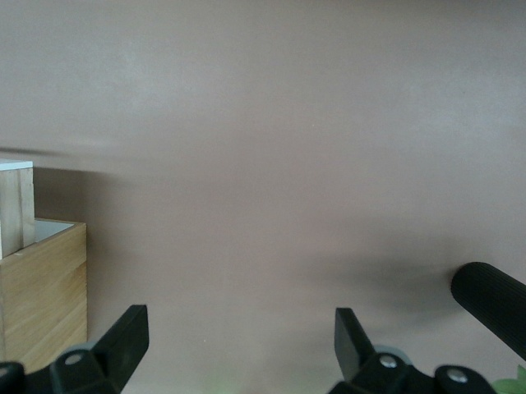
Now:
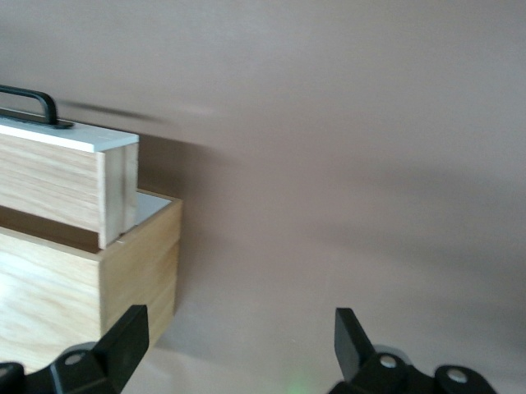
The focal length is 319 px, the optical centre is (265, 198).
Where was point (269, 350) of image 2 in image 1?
[184, 356]
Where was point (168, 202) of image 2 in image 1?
[71, 225]
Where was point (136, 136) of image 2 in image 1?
[31, 162]
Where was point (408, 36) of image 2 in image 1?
[247, 74]
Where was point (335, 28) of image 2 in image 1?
[194, 71]
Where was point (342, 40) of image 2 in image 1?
[200, 80]
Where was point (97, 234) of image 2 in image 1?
out of view
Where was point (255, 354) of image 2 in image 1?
[171, 363]
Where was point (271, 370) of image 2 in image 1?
[189, 376]
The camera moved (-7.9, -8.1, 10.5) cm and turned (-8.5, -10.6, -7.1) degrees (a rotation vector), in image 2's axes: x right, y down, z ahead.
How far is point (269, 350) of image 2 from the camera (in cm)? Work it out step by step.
In image 1: (184, 356)
Lens distortion: small
Corrected for the turn = (184, 356) rotated by (8.5, 10.6, 7.1) degrees = (233, 290)
Disparity in y = 290 - 350 = -60 px
Pixels from centre = 290 - 198 = 92 px
Depth = (focal length × move down - pixels from centre × move ahead) / disparity = (319 × (-8.1) - 92 × 10.5) / (-60) = (-2583.9 - 966) / (-60) = -3549.9 / (-60) = 59.2 cm
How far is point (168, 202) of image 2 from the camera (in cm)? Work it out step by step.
In image 1: (71, 225)
Lens distortion: small
Corrected for the turn = (71, 225) rotated by (8.5, 10.6, 7.1) degrees = (145, 159)
Disparity in y = 159 - 202 = -43 px
Pixels from centre = 159 - 198 = -39 px
Depth = (focal length × move down - pixels from centre × move ahead) / disparity = (319 × (-8.1) - (-39) × 10.5) / (-43) = (-2583.9 - (-409.5)) / (-43) = -2174.4 / (-43) = 50.6 cm
